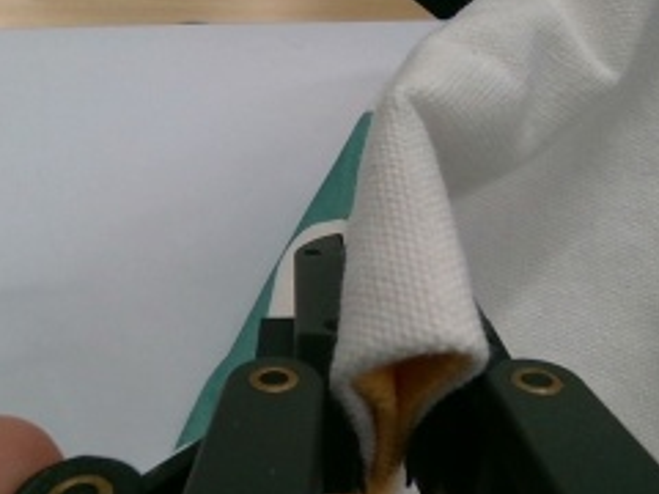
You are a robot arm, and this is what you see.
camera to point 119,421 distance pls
About 18.2 centimeters.

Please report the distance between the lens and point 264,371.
About 7.6 centimeters.

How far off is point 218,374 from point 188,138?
About 13.7 centimeters.

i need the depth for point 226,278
About 23.6 centimeters.

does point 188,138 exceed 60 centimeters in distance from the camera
No.

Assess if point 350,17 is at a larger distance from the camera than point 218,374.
Yes.

